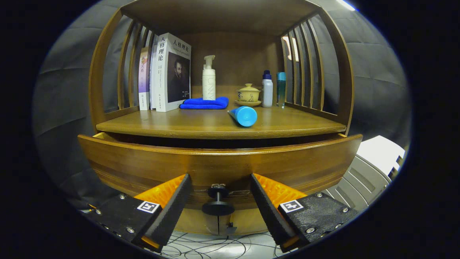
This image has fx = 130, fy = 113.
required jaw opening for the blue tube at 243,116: 35 millimeters.
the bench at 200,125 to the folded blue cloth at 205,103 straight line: 173 millimeters.
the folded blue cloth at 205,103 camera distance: 368 millimeters.
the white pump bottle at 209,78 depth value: 395 millimeters.
